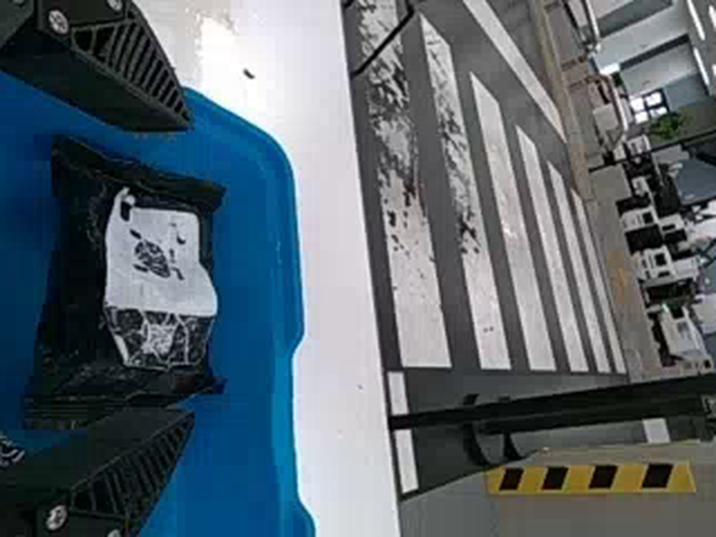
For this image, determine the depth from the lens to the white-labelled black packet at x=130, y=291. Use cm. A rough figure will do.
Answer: 22 cm
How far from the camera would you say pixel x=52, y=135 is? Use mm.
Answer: 232 mm
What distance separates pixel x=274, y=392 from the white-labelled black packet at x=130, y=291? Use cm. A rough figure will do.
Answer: 8 cm
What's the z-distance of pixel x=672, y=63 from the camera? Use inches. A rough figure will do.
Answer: 258 in
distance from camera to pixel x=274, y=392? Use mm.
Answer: 246 mm
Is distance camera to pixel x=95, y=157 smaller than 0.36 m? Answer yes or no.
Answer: yes
